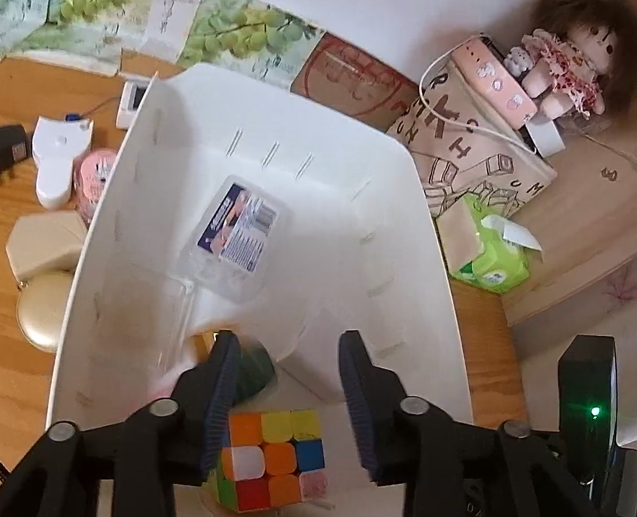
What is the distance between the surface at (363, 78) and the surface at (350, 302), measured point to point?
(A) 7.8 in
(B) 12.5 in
B
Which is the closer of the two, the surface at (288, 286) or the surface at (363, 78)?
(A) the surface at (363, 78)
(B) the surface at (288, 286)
B
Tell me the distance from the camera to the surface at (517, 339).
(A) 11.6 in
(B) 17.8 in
B
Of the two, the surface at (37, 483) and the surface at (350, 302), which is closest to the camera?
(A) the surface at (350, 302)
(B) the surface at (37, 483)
B
